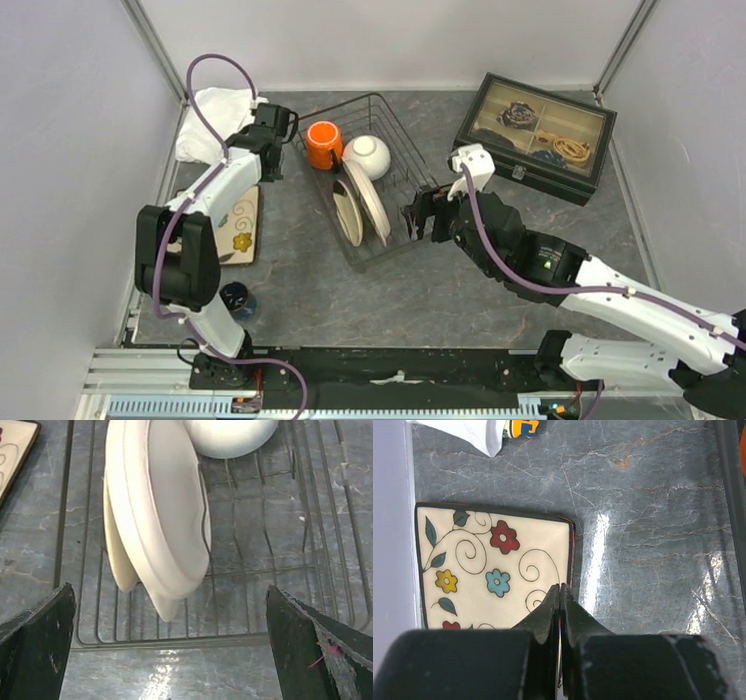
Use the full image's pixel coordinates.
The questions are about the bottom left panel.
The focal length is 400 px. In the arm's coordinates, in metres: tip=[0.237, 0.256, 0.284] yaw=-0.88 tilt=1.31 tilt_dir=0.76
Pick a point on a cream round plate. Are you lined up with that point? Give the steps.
Cream round plate: at (156, 500)
Where the gripper would land, going straight down: (245, 676)
Error right in the picture ~ -0.039 m
Error up in the picture ~ 0.109 m
Picture right, in the arm's axes = (cos(yaw), sin(yaw)) = (cos(-0.88), sin(-0.88)) = (0.637, -0.771)
Picture up, in the arm's axes = (-sin(yaw), cos(yaw)) = (0.771, 0.637)
Move = error right * picture right + error up * picture up = -0.039 * (0.637, -0.771) + 0.109 * (0.771, 0.637) = (0.059, 0.100) m
New position = tip + move = (0.237, 0.256) + (0.059, 0.100) = (0.296, 0.356) m
Length of the move = sqrt(0.059**2 + 0.100**2) = 0.116 m
Lined up (within 0.02 m)? 0.116 >= 0.02, so no
